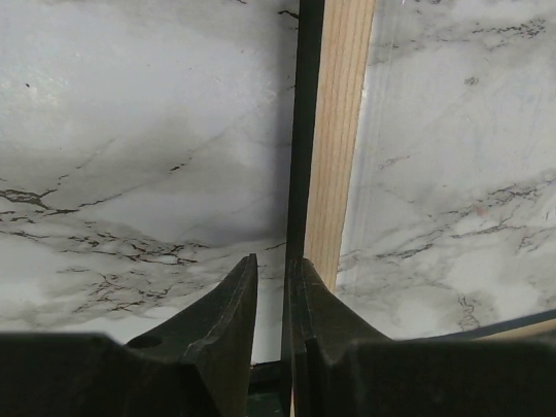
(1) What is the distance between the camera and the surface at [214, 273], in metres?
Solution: 0.168
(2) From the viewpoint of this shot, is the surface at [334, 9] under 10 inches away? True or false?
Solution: True.
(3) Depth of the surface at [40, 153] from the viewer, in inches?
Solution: 4.9
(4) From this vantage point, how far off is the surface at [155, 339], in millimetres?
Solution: 75
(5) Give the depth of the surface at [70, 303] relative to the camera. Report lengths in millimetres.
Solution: 157
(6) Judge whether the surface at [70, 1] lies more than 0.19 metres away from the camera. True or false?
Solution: False.
